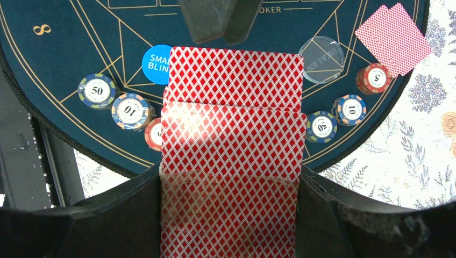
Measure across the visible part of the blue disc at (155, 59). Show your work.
Actual span ≈ 4.6 cm
Opposite edges: (154, 82), (157, 45)
Apparent span = sqrt((157 - 154)^2 + (82 - 45)^2) = 37 px
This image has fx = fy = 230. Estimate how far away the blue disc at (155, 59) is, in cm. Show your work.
Distance from the camera = focal length * actual span / apparent span = 230 * 4.6 / 37 = 28.6 cm
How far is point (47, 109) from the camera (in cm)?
27.3
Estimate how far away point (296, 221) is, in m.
0.032
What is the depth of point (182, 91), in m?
0.106
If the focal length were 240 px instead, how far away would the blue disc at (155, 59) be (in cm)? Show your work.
Distance from the camera = focal length * actual span / apparent span = 240 * 4.6 / 37 = 29.8 cm
